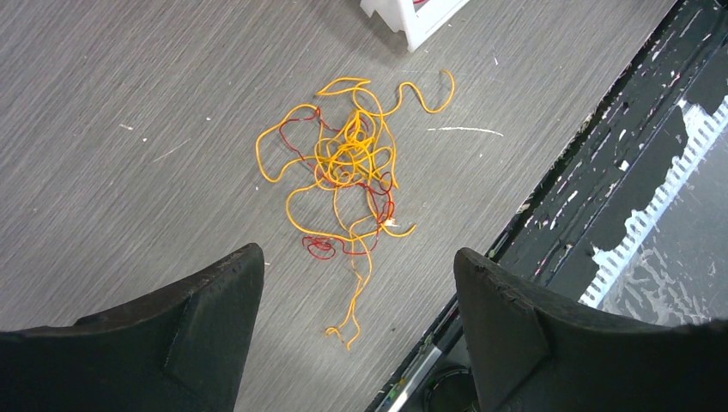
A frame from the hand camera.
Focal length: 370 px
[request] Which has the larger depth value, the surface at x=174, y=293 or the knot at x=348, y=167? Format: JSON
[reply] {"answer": "knot at x=348, y=167"}
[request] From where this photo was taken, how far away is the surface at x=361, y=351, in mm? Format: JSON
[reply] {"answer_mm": 364}
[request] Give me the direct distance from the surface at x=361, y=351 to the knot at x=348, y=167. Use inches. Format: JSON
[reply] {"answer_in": 7.1}
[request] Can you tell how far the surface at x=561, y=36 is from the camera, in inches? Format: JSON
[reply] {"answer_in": 14.7}
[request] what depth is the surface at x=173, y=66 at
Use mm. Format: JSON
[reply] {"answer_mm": 316}
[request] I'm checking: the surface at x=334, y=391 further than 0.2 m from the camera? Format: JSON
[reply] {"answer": true}
